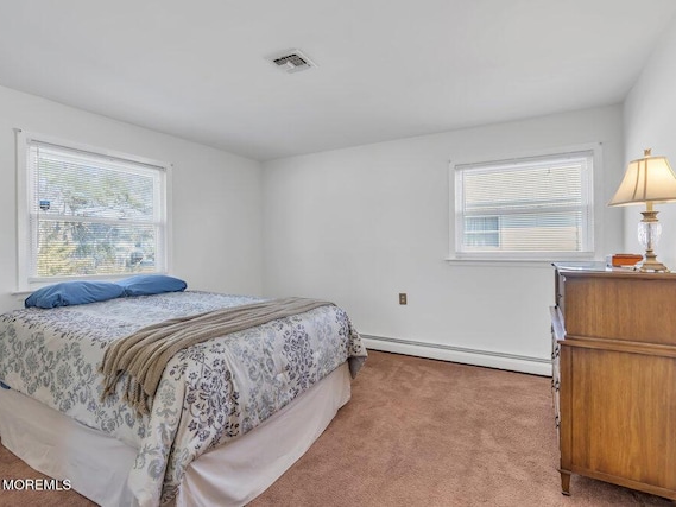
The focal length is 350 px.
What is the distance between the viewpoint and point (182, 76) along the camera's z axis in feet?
7.76

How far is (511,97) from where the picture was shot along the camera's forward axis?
279 centimetres

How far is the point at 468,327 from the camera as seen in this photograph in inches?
138

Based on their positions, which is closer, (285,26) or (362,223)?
(285,26)

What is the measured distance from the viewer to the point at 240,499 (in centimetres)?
157

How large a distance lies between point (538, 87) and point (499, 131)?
76cm

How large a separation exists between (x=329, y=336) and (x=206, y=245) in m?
2.27

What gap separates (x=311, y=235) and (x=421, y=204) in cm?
141

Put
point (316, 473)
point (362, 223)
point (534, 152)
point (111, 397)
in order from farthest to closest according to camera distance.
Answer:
point (362, 223)
point (534, 152)
point (316, 473)
point (111, 397)

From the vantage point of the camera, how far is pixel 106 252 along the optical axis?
3.13m

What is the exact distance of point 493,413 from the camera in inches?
97.0

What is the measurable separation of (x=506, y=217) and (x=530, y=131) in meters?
0.80

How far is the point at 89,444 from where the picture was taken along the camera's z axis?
1620 mm

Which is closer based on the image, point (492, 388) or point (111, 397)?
point (111, 397)

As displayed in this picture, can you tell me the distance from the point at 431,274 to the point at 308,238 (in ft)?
5.24

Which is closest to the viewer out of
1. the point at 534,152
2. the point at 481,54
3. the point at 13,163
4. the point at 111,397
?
the point at 111,397

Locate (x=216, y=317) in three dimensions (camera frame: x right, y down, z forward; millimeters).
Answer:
(-701, 371, 2036)

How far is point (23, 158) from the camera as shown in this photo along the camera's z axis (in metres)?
2.57

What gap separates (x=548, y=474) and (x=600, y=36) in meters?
2.36

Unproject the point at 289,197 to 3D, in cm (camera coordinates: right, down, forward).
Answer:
(-63, -72, 456)

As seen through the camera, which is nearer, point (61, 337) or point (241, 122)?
point (61, 337)

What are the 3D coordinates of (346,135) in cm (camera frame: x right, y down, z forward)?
(8, -123, 370)

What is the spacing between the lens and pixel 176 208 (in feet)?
12.0
